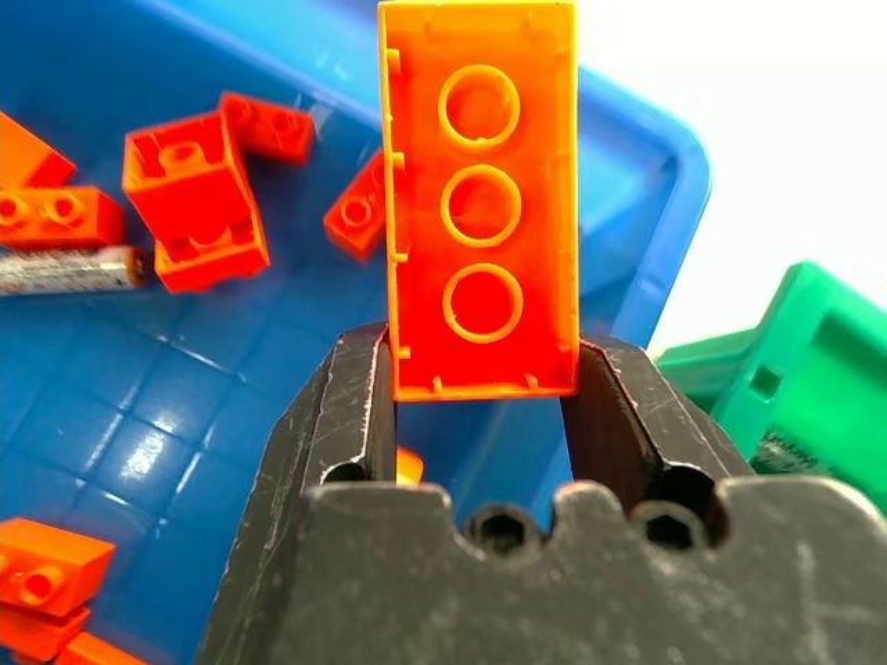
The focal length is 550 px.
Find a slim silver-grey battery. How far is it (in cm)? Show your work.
Pixel: (108, 269)
Edges: (71, 251), (73, 291)
Size in the image = √((73 - 71)² + (291 - 251)²) = 40 px
Actual size ≈ 1.2 cm
Depth = focal length · actual size / size in the image = 550 · 1.2 / 40 = 16.5 cm
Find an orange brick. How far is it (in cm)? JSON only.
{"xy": [53, 568], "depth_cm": 14.3}
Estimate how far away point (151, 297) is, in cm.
17.4
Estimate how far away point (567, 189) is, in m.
0.08
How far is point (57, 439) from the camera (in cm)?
16.5
